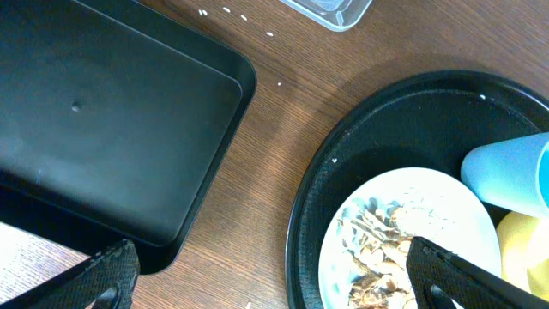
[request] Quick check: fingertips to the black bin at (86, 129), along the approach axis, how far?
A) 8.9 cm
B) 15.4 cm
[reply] B)
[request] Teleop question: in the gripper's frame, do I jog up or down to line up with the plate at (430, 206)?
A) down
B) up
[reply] A)
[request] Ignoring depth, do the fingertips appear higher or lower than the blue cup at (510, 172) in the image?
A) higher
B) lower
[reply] B)
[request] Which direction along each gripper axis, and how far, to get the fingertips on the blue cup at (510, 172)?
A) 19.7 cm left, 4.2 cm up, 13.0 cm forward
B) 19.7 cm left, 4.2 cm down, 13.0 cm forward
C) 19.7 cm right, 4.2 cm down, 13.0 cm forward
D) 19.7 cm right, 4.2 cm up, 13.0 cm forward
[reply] C)
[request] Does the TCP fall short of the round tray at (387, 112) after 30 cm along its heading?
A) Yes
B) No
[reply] B)
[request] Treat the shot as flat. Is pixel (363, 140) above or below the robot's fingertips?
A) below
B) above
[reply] B)
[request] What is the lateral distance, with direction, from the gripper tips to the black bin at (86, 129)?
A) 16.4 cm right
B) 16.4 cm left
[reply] B)
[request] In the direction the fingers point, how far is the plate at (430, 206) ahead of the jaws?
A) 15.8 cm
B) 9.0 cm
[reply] A)
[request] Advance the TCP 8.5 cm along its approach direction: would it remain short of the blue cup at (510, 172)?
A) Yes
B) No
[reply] A)
